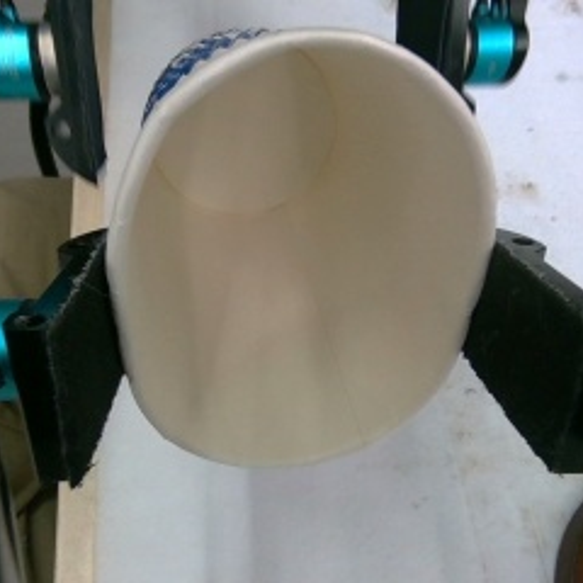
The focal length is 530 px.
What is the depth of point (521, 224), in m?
0.254
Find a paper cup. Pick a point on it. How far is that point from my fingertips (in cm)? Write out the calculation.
Where the fingertips would meet: at (293, 331), depth ≈ 11.2 cm
Paper cup: at (304, 224), depth ≈ 15.6 cm
Forward = object depth - fingertip depth = 15.6 - 11.2 = 4.4 cm
Right of the fingertips ≈ 0.7 cm
Down from the fingertips ≈ -2.8 cm
Straight-line distance = √(forward² + right² + down²) = √(4.4² + 0.7² + (-2.8)²) = 5.3 cm
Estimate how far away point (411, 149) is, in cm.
10.5
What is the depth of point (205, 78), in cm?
7.5
